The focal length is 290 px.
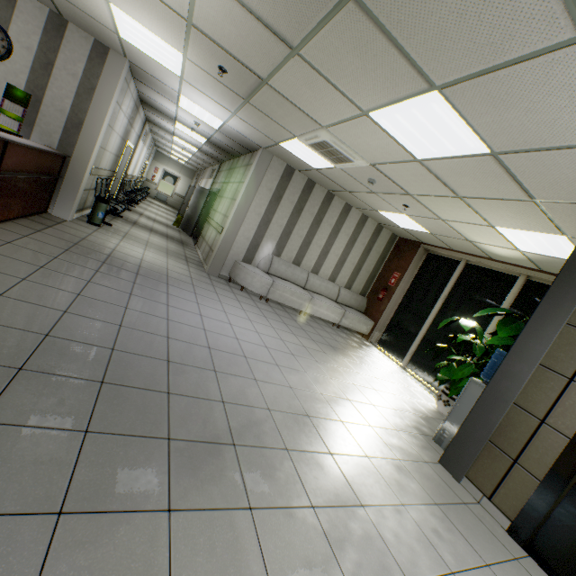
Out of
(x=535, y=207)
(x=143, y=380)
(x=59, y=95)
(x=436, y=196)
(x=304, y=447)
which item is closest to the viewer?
(x=143, y=380)

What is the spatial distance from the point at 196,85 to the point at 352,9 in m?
3.81

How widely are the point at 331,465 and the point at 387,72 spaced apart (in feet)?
11.5

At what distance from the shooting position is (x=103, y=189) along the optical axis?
24.8ft

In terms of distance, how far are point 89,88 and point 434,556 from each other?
810 cm

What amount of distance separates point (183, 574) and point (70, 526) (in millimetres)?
559

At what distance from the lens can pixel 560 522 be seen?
266 cm

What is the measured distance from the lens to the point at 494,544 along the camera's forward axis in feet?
8.46

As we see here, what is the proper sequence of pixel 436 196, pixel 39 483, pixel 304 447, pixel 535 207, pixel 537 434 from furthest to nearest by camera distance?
pixel 436 196 → pixel 535 207 → pixel 537 434 → pixel 304 447 → pixel 39 483

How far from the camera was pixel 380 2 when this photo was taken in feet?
6.39

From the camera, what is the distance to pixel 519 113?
7.48ft

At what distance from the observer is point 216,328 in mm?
4203

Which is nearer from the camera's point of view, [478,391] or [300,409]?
[300,409]

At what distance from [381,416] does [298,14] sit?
455 cm

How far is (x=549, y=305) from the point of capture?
3154mm

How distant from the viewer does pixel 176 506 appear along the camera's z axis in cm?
161

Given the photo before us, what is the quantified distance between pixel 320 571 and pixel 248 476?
2.19ft

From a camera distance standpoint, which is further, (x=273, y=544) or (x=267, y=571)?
(x=273, y=544)

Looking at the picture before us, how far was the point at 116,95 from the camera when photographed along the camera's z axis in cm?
560

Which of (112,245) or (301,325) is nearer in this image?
(112,245)

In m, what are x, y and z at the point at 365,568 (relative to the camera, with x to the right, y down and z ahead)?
(0.48, 1.74, 1.78)

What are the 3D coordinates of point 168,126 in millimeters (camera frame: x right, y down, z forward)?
(-4053, -5491, 9789)

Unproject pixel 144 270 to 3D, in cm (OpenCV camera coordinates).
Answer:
(-257, -31, 516)
